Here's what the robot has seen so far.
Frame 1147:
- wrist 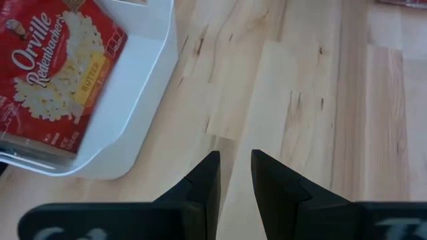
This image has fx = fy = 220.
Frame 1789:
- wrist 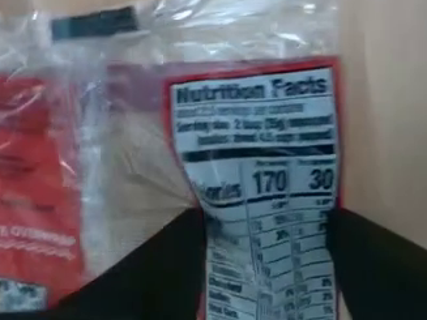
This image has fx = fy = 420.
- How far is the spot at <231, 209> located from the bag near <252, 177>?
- About 0.9 cm.
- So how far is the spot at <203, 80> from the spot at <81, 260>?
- About 5.7 cm.
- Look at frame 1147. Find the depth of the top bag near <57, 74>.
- About 20.2 cm.
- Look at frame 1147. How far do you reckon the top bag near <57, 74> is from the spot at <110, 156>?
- About 10.3 cm.
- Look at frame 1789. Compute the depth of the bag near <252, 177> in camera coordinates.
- About 9.1 cm.
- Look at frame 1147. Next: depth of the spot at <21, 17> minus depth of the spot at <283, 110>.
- About -7.1 cm.
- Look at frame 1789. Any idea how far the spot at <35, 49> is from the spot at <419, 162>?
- About 8.8 cm.
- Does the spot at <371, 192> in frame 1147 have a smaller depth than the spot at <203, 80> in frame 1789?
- Nope.
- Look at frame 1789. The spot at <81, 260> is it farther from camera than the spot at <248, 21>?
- Yep.
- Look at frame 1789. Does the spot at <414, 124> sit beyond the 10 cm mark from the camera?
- Nope.
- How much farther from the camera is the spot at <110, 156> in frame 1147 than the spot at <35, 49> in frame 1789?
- 7.1 cm.
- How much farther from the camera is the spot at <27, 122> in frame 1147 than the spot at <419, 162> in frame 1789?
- 10.1 cm.
